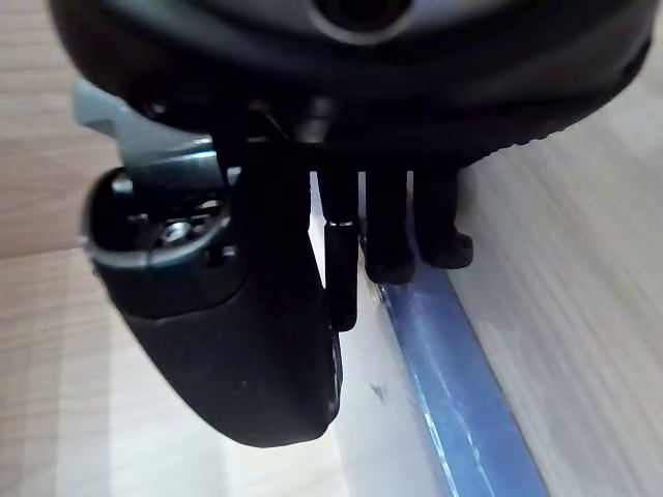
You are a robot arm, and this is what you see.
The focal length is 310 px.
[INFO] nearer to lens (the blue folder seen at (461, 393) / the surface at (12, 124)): the blue folder seen at (461, 393)
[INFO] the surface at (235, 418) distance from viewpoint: 6.7 centimetres
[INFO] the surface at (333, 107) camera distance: 4.7 centimetres
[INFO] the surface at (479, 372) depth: 13.5 centimetres
